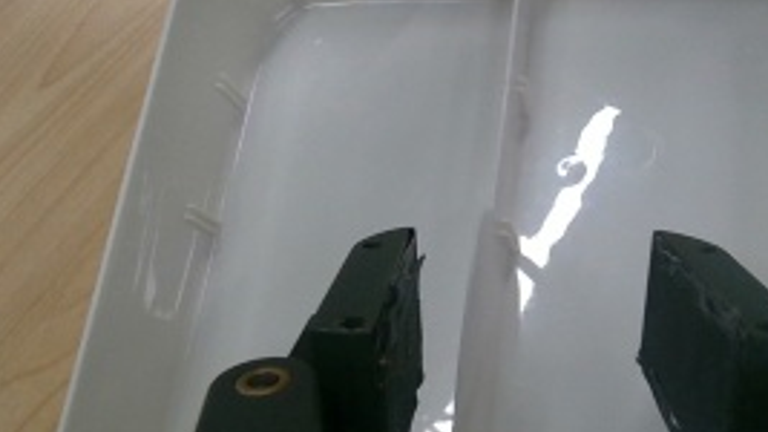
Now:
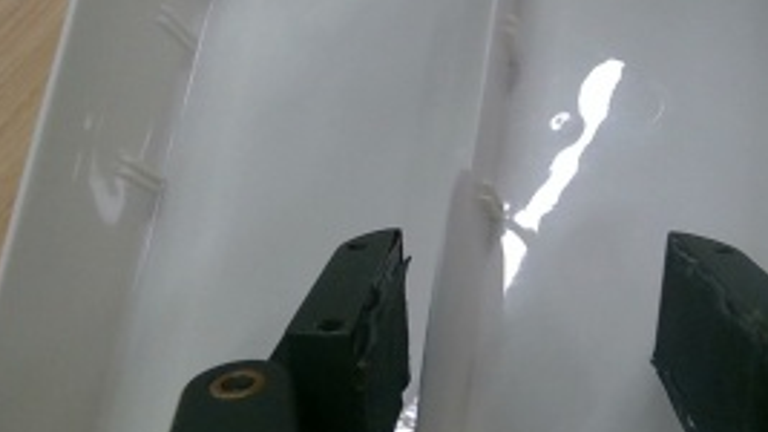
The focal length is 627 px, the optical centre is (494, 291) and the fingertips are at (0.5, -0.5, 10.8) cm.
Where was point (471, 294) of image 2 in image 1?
[494, 318]
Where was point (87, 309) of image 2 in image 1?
[157, 336]
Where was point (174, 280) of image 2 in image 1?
[230, 311]
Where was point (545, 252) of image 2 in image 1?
[554, 279]
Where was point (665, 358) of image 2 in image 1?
[650, 357]
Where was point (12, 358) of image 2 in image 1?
[99, 379]
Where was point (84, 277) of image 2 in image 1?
[155, 308]
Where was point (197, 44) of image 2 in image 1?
[246, 107]
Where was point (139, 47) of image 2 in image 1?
[200, 110]
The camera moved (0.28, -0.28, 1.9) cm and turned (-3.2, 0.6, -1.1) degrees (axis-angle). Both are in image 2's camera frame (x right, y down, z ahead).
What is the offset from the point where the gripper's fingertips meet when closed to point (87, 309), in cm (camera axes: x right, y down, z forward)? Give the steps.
In image 1: (157, 336)
Lens distortion: small
Without the rotation = (157, 336) rotated by (3.2, -0.6, 1.1) degrees = (149, 295)
Parallax in x = 149 - 87 = 62 px
Pixels from centre = 149 - 494 = -345 px
Depth = (focal length * move right - pixels from centre * move ahead) / parallax = (627 * 0.28 - (-345) * 1.9) / 62 = (175.56 - (-655.5)) / 62 = 831.06 / 62 = 13.4 cm
Right of the camera = (x - centre x) * depth / focal length = (87 - 494) * 13.4 / 627 = -8.7 cm
Down from the camera = (y - centre y) * depth / focal length = (309 - 291) * 13.4 / 627 = 0.4 cm
From the fingertips = (right, down, depth) - fingertips = (-8.7, 0.4, 13.4) - (0.5, -0.5, 10.8) = (-9.2, 0.9, 2.6) cm
Between the fingers? no
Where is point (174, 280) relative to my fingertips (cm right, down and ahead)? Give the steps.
In image 1: (230, 311)
Lens distortion: small
Without the rotation = (230, 311) rotated by (3.2, -0.6, 1.1) degrees = (222, 271)
Parallax in x = 222 - 174 = 48 px
Pixels from centre = 222 - 494 = -272 px
Depth = (focal length * move right - pixels from centre * move ahead) / parallax = (627 * 0.28 - (-272) * 1.9) / 48 = (175.56 - (-516.8)) / 48 = 692.36 / 48 = 14.4 cm
Right of the camera = (x - centre x) * depth / focal length = (174 - 494) * 14.4 / 627 = -7.3 cm
Down from the camera = (y - centre y) * depth / focal length = (280 - 291) * 14.4 / 627 = -0.3 cm
From the fingertips = (right, down, depth) - fingertips = (-7.3, -0.3, 14.4) - (0.5, -0.5, 10.8) = (-7.8, 0.2, 3.6) cm
Between the fingers? no
